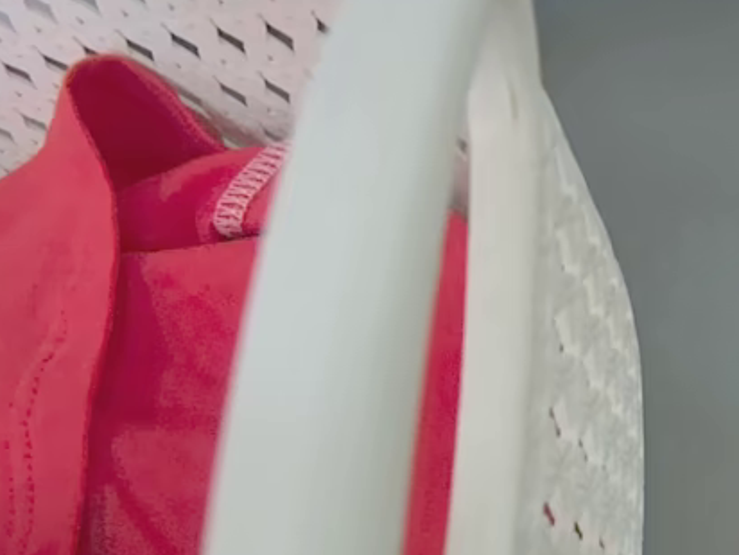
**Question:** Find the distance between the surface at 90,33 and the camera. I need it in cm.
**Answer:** It's about 18.3cm away.

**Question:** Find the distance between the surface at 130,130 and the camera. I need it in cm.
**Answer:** It's about 18.0cm away.

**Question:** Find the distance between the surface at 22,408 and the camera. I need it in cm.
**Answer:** It's about 16.4cm away.

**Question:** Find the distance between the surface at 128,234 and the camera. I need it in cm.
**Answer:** It's about 17.5cm away.

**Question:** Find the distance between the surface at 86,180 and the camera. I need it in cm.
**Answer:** It's about 17.3cm away.

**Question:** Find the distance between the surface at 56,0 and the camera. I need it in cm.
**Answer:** It's about 17.9cm away.

